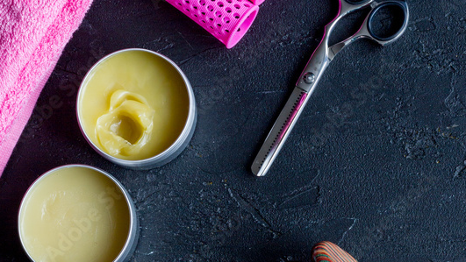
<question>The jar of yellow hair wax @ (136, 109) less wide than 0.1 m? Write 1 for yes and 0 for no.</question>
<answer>1</answer>
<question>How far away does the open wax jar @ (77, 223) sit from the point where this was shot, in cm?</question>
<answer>I'd say 55.0 cm.</answer>
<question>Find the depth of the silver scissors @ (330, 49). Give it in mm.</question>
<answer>568 mm or so.</answer>
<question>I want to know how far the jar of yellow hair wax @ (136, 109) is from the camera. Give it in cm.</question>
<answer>The camera is 54.7 cm from the jar of yellow hair wax @ (136, 109).</answer>
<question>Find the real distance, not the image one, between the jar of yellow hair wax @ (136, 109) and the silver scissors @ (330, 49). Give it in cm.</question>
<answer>About 12.4 cm apart.</answer>
